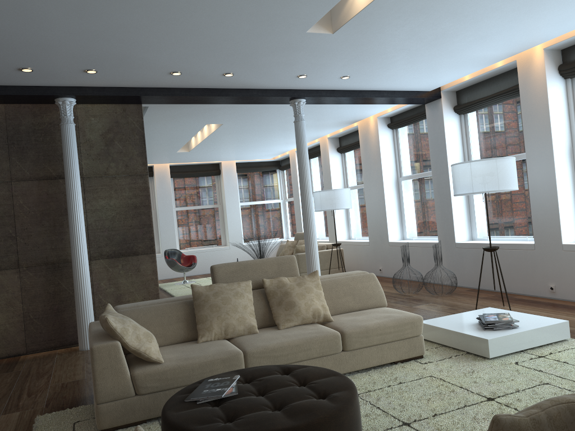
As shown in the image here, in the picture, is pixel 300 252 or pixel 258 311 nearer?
pixel 258 311

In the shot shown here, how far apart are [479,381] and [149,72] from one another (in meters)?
4.37

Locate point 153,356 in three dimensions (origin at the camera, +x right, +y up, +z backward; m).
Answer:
(-0.90, -0.95, -3.34)

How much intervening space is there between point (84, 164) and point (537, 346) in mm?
5217

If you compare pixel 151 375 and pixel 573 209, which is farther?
pixel 573 209

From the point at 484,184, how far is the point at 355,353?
2643 mm

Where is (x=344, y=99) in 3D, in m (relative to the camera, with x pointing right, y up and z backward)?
(0.81, 1.65, -7.06)

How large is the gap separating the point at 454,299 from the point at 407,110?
3.73m

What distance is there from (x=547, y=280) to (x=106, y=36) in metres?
5.61

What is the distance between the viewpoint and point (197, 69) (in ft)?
17.9

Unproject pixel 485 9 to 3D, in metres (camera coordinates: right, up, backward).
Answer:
(1.79, 1.87, -4.51)

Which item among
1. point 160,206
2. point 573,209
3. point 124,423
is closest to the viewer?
point 124,423

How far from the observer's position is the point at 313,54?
17.4ft

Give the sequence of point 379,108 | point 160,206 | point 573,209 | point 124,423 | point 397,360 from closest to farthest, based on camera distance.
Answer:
point 124,423
point 397,360
point 573,209
point 379,108
point 160,206

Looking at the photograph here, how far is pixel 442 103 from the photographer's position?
7.60 m

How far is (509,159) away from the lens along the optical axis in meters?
5.44

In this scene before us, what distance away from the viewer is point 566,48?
19.5 feet

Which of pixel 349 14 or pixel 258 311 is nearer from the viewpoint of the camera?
pixel 258 311

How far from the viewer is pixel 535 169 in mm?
6138

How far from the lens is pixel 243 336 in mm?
3884

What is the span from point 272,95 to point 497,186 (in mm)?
3003

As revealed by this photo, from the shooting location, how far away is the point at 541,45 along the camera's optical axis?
5919mm

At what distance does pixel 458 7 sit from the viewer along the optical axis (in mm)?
4402
